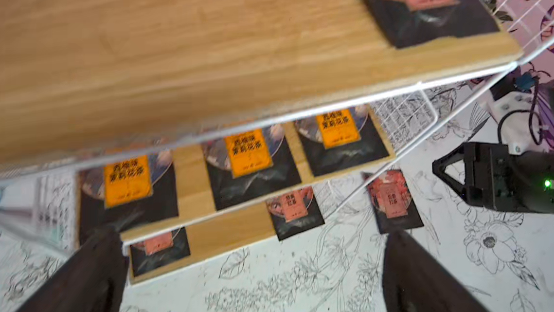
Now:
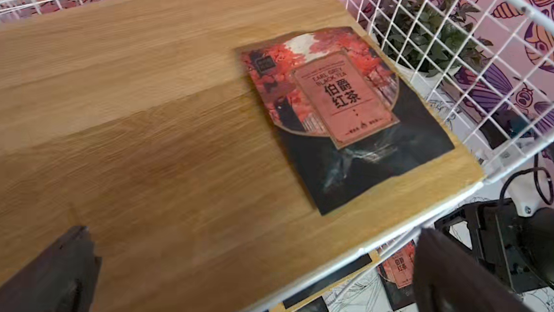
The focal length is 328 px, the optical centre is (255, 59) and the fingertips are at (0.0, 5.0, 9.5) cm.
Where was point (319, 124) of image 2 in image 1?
out of view
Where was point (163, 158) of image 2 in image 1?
out of view
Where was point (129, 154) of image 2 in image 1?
out of view
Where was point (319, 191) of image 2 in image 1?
[394, 36]
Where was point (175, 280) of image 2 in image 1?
[285, 68]
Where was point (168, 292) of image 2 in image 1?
[280, 73]
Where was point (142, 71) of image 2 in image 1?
out of view
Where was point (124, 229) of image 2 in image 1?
[244, 32]
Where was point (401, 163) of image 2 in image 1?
[458, 30]
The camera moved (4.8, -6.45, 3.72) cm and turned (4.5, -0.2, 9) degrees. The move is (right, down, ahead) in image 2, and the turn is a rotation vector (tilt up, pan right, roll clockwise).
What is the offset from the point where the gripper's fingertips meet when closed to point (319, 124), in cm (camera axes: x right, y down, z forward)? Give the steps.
In image 1: out of view, so can't triangulate
Depth: about 16.4 cm
Right of the camera: about 3.2 cm
Down from the camera: about 3.0 cm
Offset = (right, down, depth) - fingertips = (3.2, 3.0, 16.4) - (0.0, 5.0, 9.5) = (3.2, -2.0, 6.9) cm
Would the fingertips close on that exact spot? no
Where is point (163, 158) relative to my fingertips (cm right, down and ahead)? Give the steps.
In image 1: out of view, so can't triangulate
Depth: about 15.5 cm
Right of the camera: about -4.3 cm
Down from the camera: about 4.4 cm
Offset = (right, down, depth) - fingertips = (-4.3, 4.4, 15.5) - (0.0, 5.0, 9.5) = (-4.3, -0.6, 6.0) cm
Would the fingertips close on that exact spot? no
